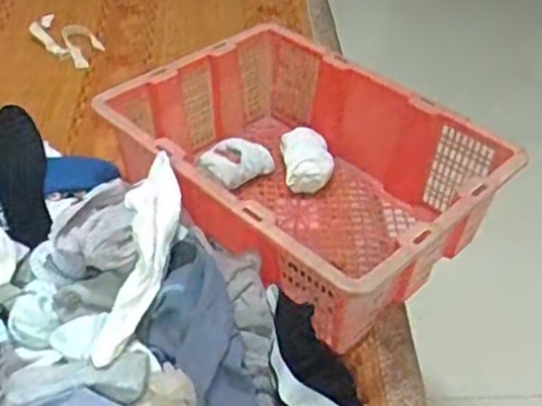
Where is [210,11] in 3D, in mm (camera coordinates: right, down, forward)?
(-117, -374, 1321)

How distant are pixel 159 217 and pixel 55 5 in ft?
2.637

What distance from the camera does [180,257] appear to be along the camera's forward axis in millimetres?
691

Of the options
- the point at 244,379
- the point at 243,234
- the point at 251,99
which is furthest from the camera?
the point at 251,99

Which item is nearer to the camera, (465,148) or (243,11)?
(465,148)

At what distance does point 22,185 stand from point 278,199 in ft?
1.137

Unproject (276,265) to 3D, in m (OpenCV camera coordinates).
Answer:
(0.006, 0.072, 0.780)

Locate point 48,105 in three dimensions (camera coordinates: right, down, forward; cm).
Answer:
(-36.8, -16.1, 112.0)

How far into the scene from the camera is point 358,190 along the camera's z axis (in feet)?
3.318

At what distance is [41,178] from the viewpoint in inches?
35.65

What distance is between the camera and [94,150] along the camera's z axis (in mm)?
1047

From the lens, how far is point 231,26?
1307 mm

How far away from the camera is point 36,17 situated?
128.6 centimetres

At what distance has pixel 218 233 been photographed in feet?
2.775

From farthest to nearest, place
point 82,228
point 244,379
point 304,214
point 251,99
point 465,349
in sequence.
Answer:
point 465,349
point 251,99
point 304,214
point 82,228
point 244,379

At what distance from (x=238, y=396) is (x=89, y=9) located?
949 millimetres

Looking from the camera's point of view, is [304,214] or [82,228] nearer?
[82,228]

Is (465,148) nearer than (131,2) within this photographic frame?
Yes

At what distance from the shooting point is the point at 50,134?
3.507 ft

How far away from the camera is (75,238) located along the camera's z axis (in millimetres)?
727

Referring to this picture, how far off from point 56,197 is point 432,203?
0.517 meters

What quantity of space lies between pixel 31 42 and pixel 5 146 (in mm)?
420

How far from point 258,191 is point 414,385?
1.182 feet
